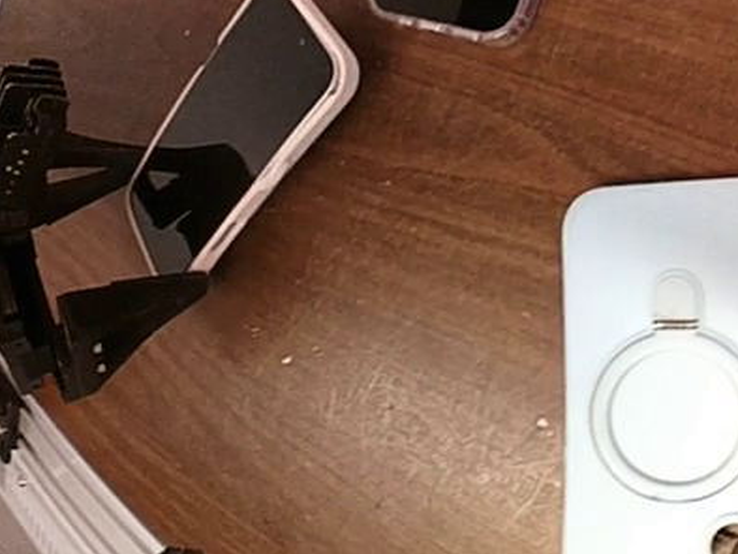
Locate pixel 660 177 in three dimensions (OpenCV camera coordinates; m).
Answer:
(0.095, -0.033, 0.192)

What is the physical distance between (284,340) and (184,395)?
0.083 m

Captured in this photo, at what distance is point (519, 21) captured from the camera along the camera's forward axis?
0.701 feet

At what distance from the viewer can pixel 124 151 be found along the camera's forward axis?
30.3 cm

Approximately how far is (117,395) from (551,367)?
0.273 m

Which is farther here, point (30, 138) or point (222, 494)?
point (222, 494)

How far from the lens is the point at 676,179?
0.189m

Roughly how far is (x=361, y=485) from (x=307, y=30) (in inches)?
7.38

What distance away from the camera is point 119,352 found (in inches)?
11.03

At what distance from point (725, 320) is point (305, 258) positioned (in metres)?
0.175

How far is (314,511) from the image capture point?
0.279 metres

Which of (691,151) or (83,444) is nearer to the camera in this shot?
(691,151)

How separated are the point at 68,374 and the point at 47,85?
0.404ft

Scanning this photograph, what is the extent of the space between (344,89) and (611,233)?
111 mm

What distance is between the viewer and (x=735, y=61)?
0.176 m

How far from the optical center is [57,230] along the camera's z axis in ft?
1.378

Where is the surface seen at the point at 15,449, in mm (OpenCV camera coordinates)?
(-299, 144, 468)

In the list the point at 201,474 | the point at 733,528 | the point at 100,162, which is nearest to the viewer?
the point at 733,528

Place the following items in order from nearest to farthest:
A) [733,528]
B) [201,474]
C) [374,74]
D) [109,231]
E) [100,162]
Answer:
1. [733,528]
2. [374,74]
3. [100,162]
4. [201,474]
5. [109,231]

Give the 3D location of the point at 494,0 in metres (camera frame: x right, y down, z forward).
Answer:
(0.045, -0.102, 0.217)

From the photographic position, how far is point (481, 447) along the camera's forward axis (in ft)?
0.757

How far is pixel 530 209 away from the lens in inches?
8.65
